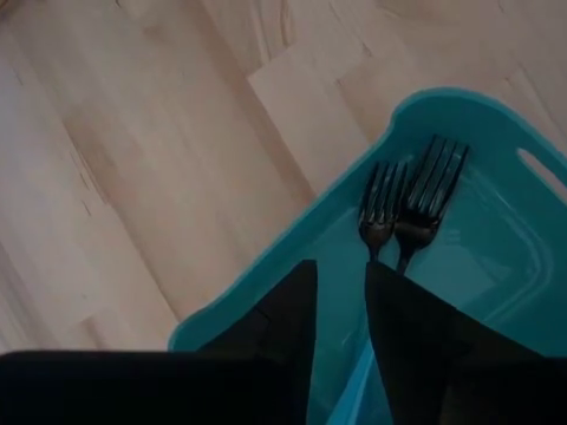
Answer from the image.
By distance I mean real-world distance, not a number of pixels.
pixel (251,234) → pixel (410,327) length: 199 mm
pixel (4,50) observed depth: 306 mm
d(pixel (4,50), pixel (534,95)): 372 mm
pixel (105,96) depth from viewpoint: 285 mm
